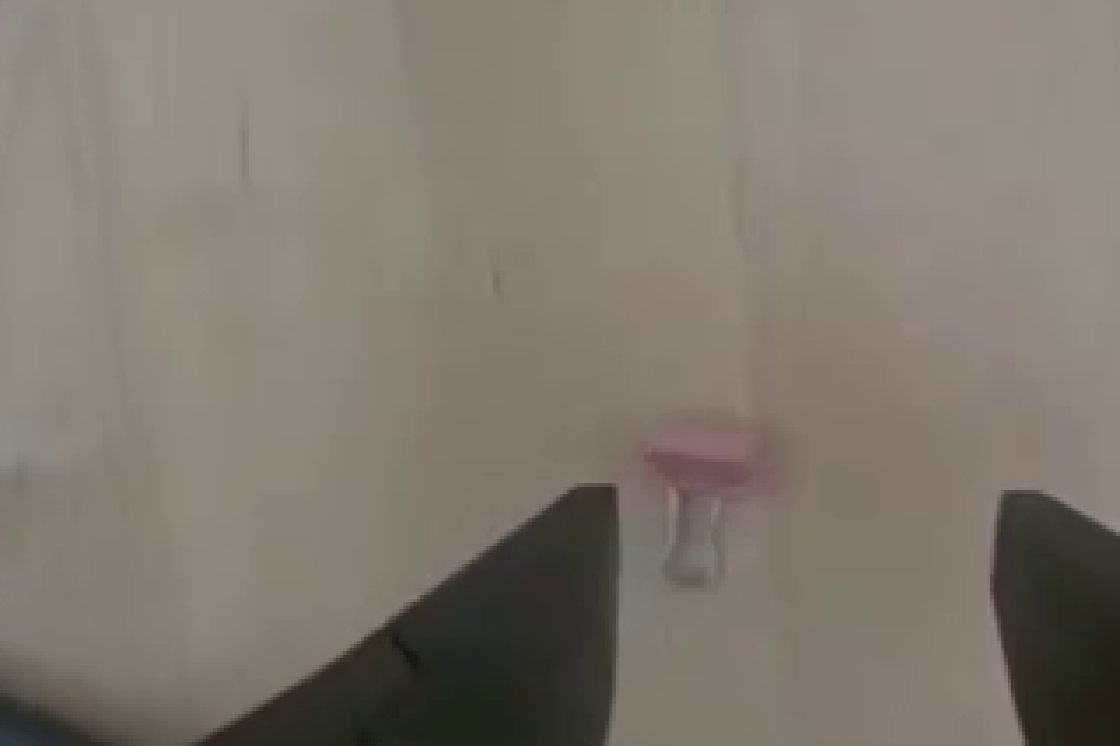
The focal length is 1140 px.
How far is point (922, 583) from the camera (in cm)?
17.7
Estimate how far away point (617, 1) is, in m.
0.171
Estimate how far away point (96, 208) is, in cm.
17.6
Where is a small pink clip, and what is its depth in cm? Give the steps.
Position in the image: (701, 453)
Edge pixels: (703, 418), (703, 586)
Size in the image = 586 − 418 = 168 px
Physical size ≈ 2.6 cm
Depth = focal length × physical size ÷ size in the image = 1140 × 2.6 ÷ 168 = 17.6 cm
